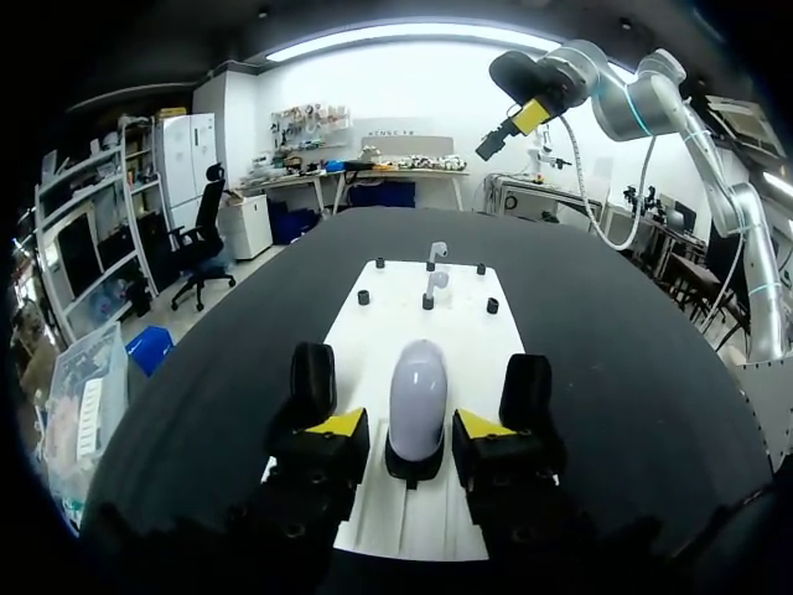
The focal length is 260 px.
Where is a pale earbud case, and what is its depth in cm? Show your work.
Position in the image: (419, 391)
Edges: (389, 399), (445, 401)
Apparent size = sqrt((445 - 389)**2 + (401 - 399)**2) = 56 px
Real size ~ 2.2 cm
Depth = focal length * real size / apparent size = 260 * 2.2 / 56 = 10.2 cm
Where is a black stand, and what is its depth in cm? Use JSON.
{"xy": [414, 469], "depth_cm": 9.7}
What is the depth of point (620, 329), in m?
0.23
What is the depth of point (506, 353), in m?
0.19
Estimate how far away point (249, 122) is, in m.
2.28
